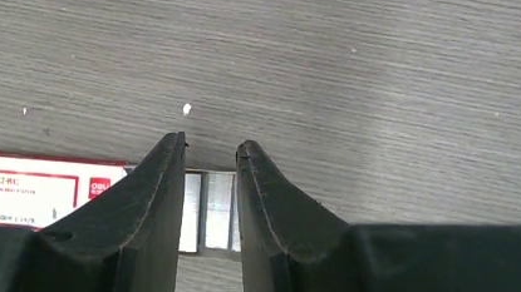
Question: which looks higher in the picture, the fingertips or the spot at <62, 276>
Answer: the fingertips

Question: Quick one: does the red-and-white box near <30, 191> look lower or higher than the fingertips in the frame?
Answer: lower

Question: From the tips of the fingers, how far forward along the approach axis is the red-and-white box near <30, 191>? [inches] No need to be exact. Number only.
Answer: 1

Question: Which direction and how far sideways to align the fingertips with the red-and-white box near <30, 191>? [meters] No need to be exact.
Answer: left 0.08

